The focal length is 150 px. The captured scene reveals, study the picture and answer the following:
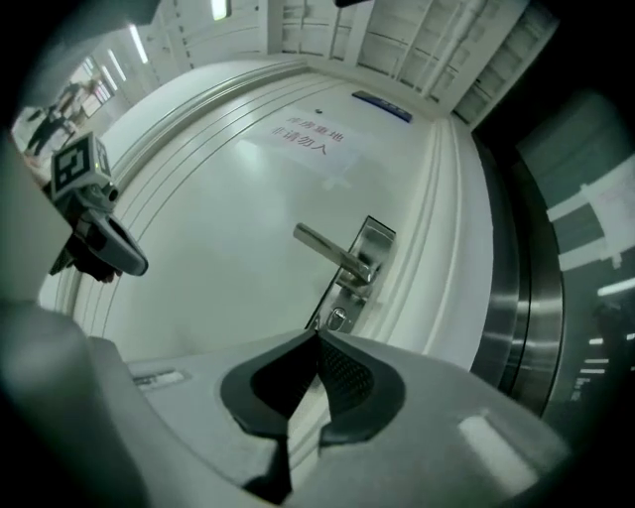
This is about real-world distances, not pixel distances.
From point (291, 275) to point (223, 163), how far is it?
0.32 m

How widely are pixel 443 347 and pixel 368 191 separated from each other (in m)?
0.34

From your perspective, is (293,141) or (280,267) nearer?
(280,267)

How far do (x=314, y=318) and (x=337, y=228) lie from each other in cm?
16.7

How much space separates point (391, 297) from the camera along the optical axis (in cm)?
22.8

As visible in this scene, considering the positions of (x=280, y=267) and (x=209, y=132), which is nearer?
(x=280, y=267)

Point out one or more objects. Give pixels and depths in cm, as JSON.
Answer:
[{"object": "round keyhole", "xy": [339, 318], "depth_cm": 22.9}, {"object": "handle", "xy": [332, 254], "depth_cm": 19.8}]

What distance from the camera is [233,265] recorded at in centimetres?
24.3

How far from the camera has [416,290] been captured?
221 mm

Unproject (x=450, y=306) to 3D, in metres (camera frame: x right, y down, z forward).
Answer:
(0.232, 0.092, 0.203)

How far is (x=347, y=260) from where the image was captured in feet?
0.64

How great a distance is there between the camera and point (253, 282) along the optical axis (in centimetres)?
23.9

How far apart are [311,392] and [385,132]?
0.71 m

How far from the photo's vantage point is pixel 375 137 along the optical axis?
37.7cm

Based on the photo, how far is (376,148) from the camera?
14.16 inches

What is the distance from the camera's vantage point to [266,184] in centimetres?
29.2

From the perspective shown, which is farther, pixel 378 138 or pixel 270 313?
pixel 378 138

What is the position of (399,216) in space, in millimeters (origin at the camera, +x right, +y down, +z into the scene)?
(179, -81, 301)
